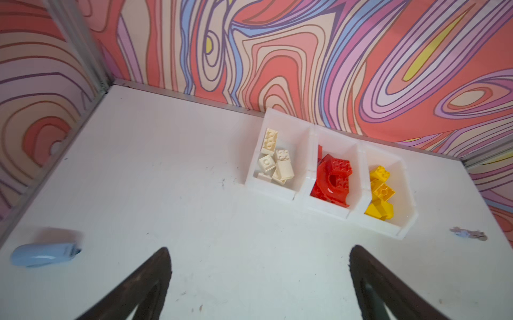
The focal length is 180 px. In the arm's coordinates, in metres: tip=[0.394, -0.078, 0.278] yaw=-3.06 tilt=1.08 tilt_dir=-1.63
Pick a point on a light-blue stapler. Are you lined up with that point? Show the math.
Light-blue stapler: pixel (44, 254)
Going straight down, the gripper lands at: (218, 278)
Offset right in the picture ≈ -0.243 m
Offset up in the picture ≈ 0.024 m
Picture right, in the arm's axes = (cos(yaw), sin(yaw)) = (cos(-3.06), sin(-3.06)) = (-0.997, -0.082)
Picture up, in the arm's axes = (-sin(yaw), cos(yaw)) = (0.082, -0.997)
Move = offset right × picture right + offset up × picture up = -0.243 × (-0.997, -0.082) + 0.024 × (0.082, -0.997) = (0.244, -0.004) m
New position = tip + move = (0.394, -0.078) + (0.244, -0.004) = (0.638, -0.082) m
Distance to move = √(0.244² + (-0.004)²) = 0.244 m
Lined up (within 0.02 m)? 0.244 ≥ 0.02, so no
